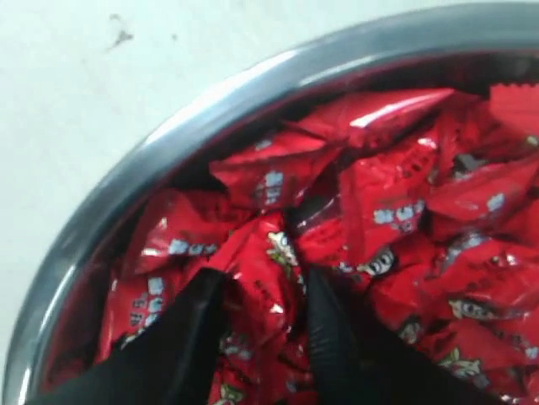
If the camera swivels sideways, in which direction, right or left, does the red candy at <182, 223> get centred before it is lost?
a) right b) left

b) left

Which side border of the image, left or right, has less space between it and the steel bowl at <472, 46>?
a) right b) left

a) right

